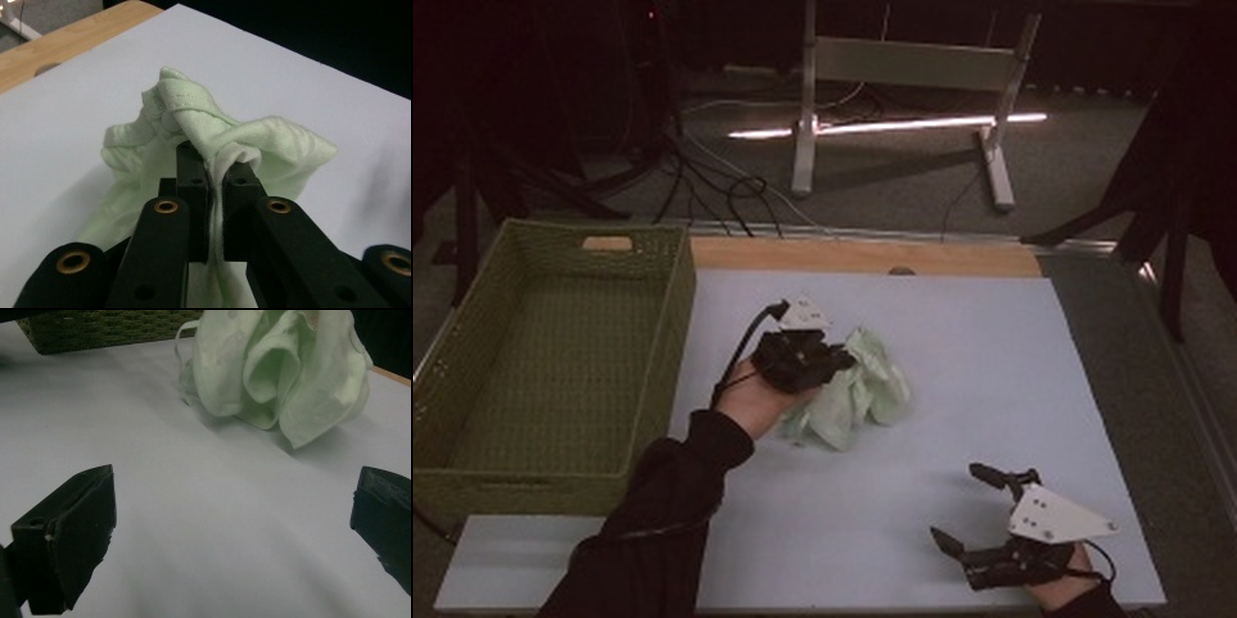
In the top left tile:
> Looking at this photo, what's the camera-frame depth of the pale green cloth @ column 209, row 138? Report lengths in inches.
~3.9 in
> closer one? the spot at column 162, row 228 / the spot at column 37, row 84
the spot at column 162, row 228
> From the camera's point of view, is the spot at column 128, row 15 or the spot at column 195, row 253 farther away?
the spot at column 128, row 15
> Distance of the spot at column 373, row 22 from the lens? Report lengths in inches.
~26.6 in
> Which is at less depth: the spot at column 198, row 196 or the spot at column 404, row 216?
the spot at column 198, row 196
